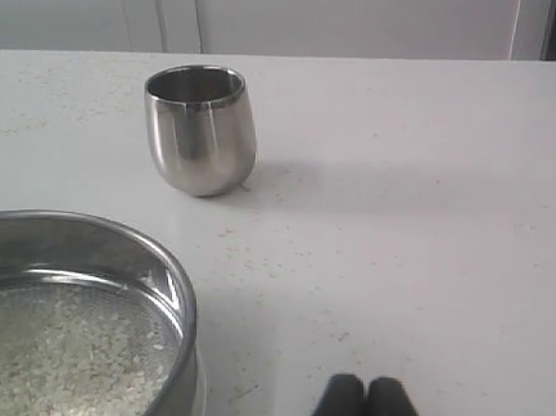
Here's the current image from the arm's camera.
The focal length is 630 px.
Q1. If this photo were mirrored side-to-side, on which side of centre would the sieve be: left or right?
A1. right

Q2. Before grasping, the arm should get the sieve into the image centre. Should the camera yaw right or left?
A2. left

